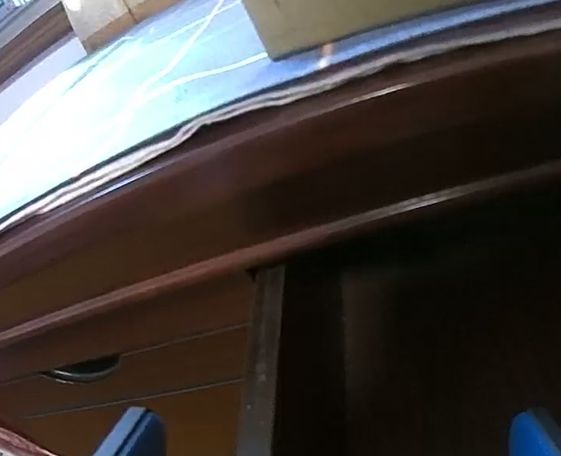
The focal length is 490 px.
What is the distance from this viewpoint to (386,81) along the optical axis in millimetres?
124

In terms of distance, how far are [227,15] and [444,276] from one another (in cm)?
22.1

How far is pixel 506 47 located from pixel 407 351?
0.161 meters

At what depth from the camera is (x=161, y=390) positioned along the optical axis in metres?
0.303

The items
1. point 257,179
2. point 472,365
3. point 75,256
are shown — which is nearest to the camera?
point 257,179

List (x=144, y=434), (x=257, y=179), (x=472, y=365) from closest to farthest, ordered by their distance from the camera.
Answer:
(x=144, y=434) → (x=257, y=179) → (x=472, y=365)

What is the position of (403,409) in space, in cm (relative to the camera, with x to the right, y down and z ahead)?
(5.5, 8.3, 20.5)

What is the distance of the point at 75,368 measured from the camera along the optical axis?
0.301m

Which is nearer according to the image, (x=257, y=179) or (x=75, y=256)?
(x=257, y=179)

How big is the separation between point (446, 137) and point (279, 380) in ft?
0.307

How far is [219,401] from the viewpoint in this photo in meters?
0.305

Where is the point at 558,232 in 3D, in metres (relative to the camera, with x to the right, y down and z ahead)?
(0.157, 0.000, 0.243)

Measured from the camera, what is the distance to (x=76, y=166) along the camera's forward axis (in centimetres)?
17.2

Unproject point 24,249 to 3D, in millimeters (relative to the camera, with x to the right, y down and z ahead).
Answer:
(-99, 6, 168)

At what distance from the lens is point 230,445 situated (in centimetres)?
35.0

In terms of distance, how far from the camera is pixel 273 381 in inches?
6.06

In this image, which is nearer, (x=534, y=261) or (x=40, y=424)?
(x=534, y=261)

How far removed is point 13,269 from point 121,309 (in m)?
0.080

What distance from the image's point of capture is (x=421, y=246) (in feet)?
0.920

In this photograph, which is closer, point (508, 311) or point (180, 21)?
point (508, 311)

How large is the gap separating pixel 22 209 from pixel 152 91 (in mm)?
78

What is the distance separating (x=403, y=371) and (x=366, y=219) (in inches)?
3.87

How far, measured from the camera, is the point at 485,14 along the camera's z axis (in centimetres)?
11.5
